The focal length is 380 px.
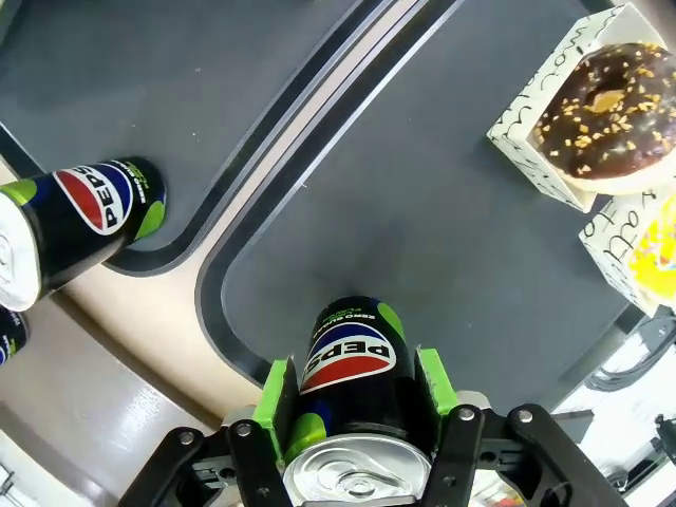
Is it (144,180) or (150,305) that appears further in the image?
(150,305)

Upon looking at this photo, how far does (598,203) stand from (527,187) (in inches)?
2.21

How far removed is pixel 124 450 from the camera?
303 mm

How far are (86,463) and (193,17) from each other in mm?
447

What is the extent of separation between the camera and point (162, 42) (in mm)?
186

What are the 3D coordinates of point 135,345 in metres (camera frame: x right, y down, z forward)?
(-0.154, 0.066, 0.259)

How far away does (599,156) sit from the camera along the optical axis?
130 millimetres

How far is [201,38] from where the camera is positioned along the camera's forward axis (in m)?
0.185

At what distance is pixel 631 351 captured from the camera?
407 mm

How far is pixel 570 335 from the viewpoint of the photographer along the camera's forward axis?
241mm

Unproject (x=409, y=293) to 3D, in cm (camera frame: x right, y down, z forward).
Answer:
(4.4, 2.1, 23.3)

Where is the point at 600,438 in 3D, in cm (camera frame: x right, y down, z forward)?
(43.2, 29.7, 47.6)

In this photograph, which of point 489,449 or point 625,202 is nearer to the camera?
point 489,449

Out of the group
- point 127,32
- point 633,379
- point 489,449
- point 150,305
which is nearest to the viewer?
point 489,449

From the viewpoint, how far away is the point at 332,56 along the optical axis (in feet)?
0.618

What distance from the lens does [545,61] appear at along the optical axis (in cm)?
18.1

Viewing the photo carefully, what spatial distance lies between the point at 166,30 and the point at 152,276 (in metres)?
0.157

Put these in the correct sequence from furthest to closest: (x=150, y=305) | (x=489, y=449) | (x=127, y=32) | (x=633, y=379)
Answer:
1. (x=633, y=379)
2. (x=150, y=305)
3. (x=127, y=32)
4. (x=489, y=449)

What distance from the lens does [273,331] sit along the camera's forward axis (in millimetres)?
246

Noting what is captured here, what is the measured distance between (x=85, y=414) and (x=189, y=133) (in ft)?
0.938

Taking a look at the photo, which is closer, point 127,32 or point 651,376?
point 127,32

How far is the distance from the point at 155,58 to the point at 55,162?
0.105 metres

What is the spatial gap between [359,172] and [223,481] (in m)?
0.167
